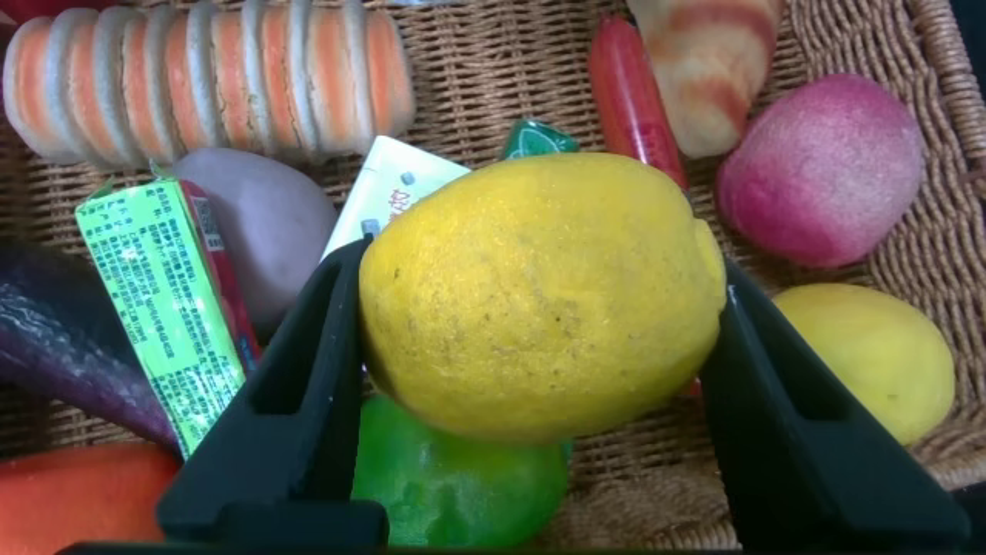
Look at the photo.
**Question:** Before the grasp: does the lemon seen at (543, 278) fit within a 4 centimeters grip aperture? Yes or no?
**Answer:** No

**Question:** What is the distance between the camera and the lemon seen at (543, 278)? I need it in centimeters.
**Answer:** Looks like 8.2 centimeters.

